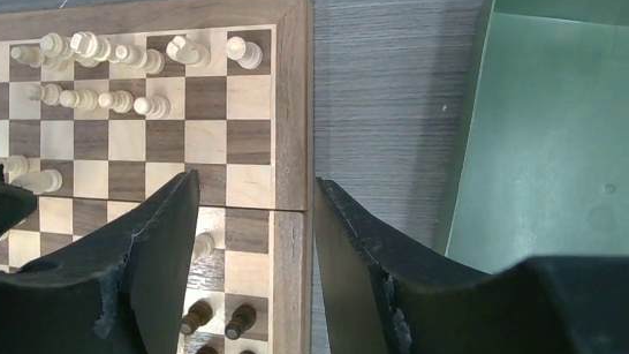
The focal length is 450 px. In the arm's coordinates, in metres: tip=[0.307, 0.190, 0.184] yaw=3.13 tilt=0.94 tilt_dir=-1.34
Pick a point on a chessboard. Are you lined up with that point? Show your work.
Chessboard: at (235, 125)
Going straight down, the gripper lands at: (333, 169)
Gap right in the image ≈ -0.060 m
Gap up in the image ≈ 0.029 m
Image right, in the arm's axes = (cos(yaw), sin(yaw)) = (cos(3.13), sin(3.13)) = (-1.000, 0.012)
Image up, in the arm's axes = (-sin(yaw), cos(yaw)) = (-0.012, -1.000)
Move = gap right · image right + gap up · image up = -0.060 · (-1.000, 0.012) + 0.029 · (-0.012, -1.000) = (0.060, -0.030) m
Goal = tip + move = (0.307, 0.190) + (0.060, -0.030) = (0.367, 0.160) m
Length of the move = √(0.060² + (-0.030)²) = 0.067 m
Lined up (within 0.02 m)? 0.067 ≥ 0.02, so no
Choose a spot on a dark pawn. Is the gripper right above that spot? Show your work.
Dark pawn: at (243, 319)
Going straight down, the gripper lands at: (333, 169)
Gap right in the image ≈ -0.052 m
Gap up in the image ≈ -0.097 m
Image right, in the arm's axes = (cos(yaw), sin(yaw)) = (cos(3.13), sin(3.13)) = (-1.000, 0.012)
Image up, in the arm's axes = (-sin(yaw), cos(yaw)) = (-0.012, -1.000)
Move = gap right · image right + gap up · image up = -0.052 · (-1.000, 0.012) + (-0.097) · (-0.012, -1.000) = (0.053, 0.096) m
Goal = tip + move = (0.307, 0.190) + (0.053, 0.096) = (0.360, 0.286) m
Length of the move = √(0.053² + 0.096²) = 0.110 m
Lined up (within 0.02 m)? 0.110 ≥ 0.02, so no
